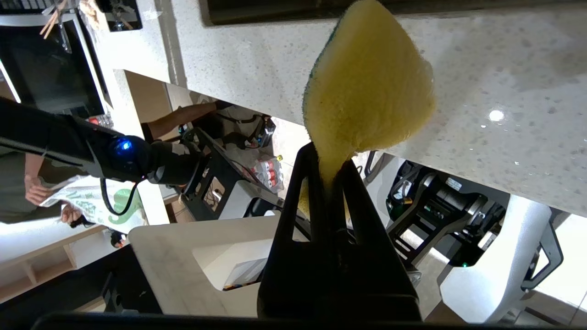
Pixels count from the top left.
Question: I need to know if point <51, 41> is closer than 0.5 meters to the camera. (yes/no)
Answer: No.

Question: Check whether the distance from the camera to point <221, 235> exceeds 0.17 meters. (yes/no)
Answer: Yes.

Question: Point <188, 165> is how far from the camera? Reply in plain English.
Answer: I'd say 0.583 meters.

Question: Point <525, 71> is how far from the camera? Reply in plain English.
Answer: Around 0.150 meters.

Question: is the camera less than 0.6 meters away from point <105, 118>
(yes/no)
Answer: No.

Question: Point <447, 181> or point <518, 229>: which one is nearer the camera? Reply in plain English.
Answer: That would be point <518, 229>.

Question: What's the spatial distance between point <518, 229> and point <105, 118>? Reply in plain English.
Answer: Around 1.531 meters, point to point.

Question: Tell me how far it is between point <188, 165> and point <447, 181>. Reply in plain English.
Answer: roughly 0.715 meters

